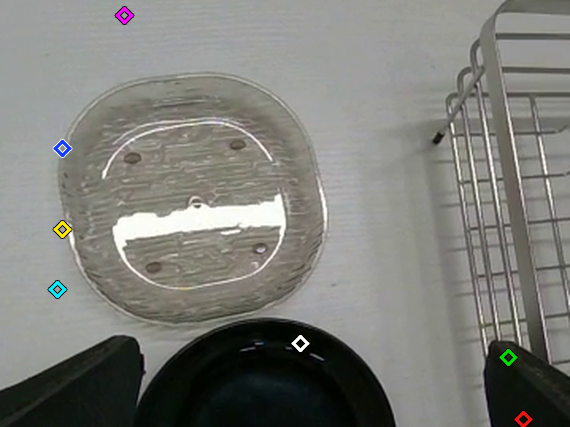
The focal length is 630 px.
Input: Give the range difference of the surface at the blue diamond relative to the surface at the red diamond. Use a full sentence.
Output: The surface at the blue diamond is more remote from the camera than the surface at the red diamond by 25.8 cm.
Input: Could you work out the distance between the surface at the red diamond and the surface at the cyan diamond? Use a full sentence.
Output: The direct distance between the surface at the red diamond and the surface at the cyan diamond works out to 29.3 cm.
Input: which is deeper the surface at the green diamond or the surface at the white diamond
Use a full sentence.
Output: Seen from the camera, of the surface at the green diamond and the surface at the white diamond the further one is the surface at the white diamond.
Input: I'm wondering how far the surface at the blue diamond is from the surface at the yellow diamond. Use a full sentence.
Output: A string stretched from the surface at the yellow diamond to the surface at the blue diamond would measure 4.7 cm.
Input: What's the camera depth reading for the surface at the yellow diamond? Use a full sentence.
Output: In this image, the depth of the surface at the yellow diamond is roughly 36.0 cm.
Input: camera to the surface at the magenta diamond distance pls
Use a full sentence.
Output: Along the camera's viewing axis, the surface at the magenta diamond is 40.2 cm out.
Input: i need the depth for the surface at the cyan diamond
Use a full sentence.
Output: In camera coordinates, the surface at the cyan diamond has a depth of 35.1 cm.
